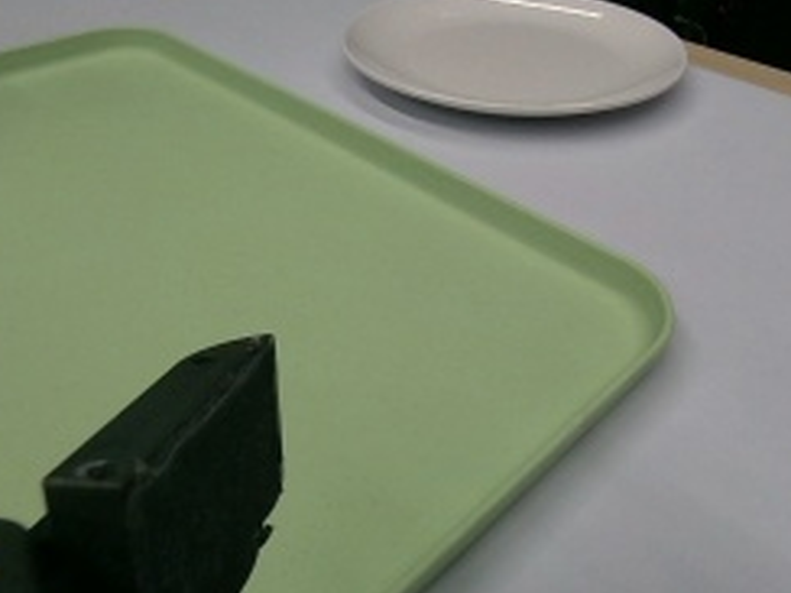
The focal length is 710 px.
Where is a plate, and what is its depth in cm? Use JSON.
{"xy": [513, 46], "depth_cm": 44.1}
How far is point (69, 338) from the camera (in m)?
0.232
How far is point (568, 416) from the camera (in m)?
0.213
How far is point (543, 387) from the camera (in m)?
0.222
